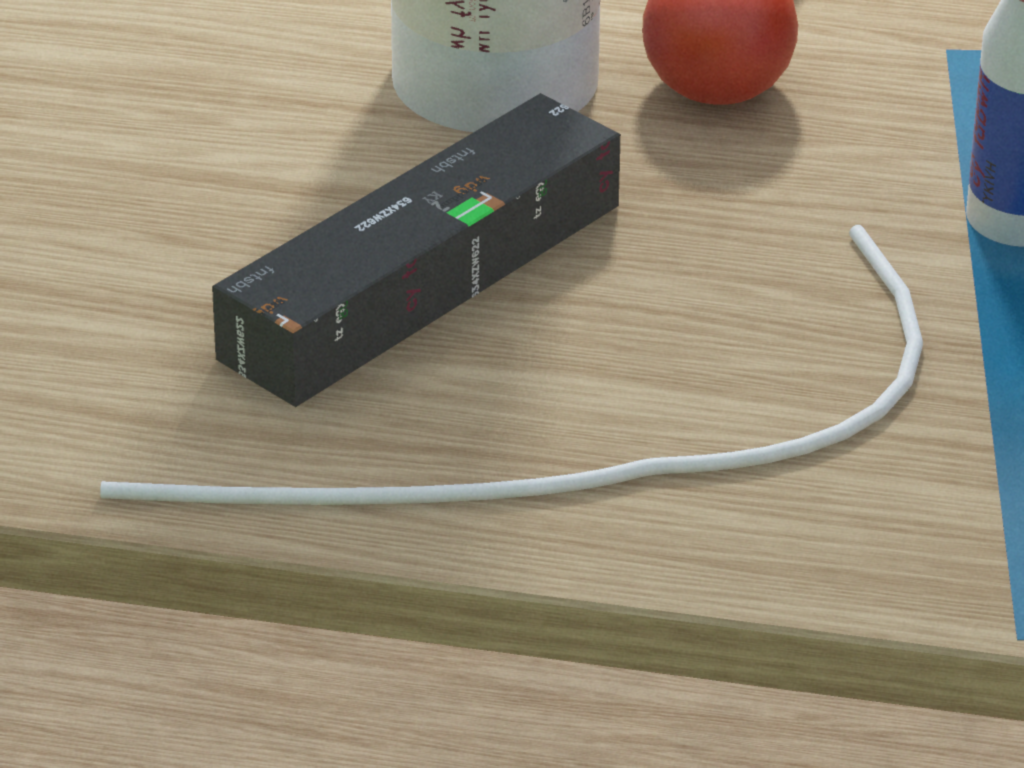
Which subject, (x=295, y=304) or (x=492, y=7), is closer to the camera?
(x=295, y=304)

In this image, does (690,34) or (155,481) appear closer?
(155,481)

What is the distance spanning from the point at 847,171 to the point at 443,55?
17.3 centimetres

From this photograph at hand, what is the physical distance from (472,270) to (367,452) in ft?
0.347

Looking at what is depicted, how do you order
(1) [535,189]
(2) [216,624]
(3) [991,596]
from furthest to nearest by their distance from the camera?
1. (2) [216,624]
2. (1) [535,189]
3. (3) [991,596]

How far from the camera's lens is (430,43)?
63.03 inches

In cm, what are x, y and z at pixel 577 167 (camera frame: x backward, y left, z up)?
(-154.0, -2.6, 8.6)

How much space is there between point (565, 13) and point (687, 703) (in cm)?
111.5

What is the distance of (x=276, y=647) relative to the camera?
8.807 feet

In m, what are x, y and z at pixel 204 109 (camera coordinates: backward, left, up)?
(-1.630, 0.129, 0.115)

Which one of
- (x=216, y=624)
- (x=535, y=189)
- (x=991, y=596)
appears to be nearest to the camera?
(x=991, y=596)

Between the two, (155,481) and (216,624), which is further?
(216,624)

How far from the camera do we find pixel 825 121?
162.6cm

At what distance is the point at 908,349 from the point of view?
58.65 inches

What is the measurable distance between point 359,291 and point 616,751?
117.8cm

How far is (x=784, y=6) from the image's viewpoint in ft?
5.278

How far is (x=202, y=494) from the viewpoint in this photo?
1.418m

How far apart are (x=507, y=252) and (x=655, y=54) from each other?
136 mm

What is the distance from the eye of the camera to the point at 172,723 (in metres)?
2.622

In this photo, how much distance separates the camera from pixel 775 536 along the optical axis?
140.9 cm

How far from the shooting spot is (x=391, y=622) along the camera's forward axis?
1.401 m

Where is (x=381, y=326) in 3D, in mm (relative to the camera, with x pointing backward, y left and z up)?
(-1486, 50, 22)

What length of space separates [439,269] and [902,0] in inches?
12.26
